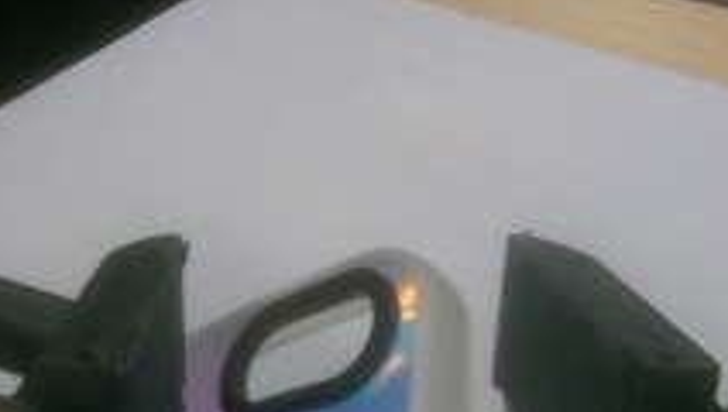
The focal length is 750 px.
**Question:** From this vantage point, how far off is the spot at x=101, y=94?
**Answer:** 0.453 metres

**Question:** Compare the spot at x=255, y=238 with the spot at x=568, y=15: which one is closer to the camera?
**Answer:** the spot at x=255, y=238

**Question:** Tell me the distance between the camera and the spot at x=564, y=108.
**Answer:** 0.375 metres

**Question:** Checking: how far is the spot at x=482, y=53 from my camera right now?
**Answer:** 0.419 metres

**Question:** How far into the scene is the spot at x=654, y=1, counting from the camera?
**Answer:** 0.467 metres

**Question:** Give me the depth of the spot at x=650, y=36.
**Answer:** 0.440 metres

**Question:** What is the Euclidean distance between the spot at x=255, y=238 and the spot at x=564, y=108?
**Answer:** 0.162 metres

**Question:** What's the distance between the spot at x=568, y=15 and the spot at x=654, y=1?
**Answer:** 0.049 metres

